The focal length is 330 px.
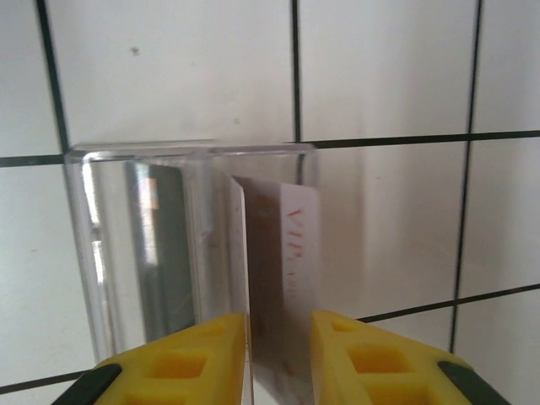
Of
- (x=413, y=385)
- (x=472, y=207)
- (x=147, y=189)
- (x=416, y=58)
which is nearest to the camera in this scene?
(x=413, y=385)

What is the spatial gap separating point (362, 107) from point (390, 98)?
0.016 m

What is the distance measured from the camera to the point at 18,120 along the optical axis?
12.8 cm

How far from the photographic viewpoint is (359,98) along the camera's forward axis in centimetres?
16.2

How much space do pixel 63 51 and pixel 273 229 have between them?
11.2cm

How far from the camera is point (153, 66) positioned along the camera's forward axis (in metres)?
0.137

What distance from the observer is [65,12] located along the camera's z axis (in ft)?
0.412

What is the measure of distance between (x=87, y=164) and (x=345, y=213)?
4.79 inches

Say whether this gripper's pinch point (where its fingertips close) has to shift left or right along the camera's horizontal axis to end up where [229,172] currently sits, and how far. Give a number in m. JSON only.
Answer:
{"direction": "left", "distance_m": 0.020}

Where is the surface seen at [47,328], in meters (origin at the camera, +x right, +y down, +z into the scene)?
(-0.098, 0.054, 0.146)

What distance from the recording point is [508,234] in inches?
8.01

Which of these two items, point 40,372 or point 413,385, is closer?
point 413,385

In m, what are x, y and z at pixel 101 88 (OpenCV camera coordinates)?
(-0.068, -0.048, 0.134)

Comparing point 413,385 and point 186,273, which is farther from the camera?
point 186,273

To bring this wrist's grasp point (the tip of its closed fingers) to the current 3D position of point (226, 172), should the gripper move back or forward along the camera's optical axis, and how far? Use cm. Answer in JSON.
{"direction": "forward", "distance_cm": 5.5}

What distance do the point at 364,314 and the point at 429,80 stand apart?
0.130 meters

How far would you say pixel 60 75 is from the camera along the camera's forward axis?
12.9 centimetres

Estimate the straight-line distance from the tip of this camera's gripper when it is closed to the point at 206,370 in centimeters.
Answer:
3.4

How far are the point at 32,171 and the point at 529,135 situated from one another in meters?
0.256

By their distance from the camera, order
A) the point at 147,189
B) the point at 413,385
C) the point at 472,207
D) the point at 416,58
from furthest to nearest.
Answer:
the point at 472,207, the point at 416,58, the point at 147,189, the point at 413,385

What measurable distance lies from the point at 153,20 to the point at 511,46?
183 millimetres

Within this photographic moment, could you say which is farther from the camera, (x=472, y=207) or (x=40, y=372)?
(x=472, y=207)

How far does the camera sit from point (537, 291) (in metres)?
0.220

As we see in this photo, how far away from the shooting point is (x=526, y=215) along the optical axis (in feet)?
0.670

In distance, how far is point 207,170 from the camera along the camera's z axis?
0.480 ft

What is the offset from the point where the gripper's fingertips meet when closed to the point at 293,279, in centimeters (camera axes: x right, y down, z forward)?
(0.4, -1.5, -0.6)

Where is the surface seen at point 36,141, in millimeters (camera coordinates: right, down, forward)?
(-93, -26, 131)
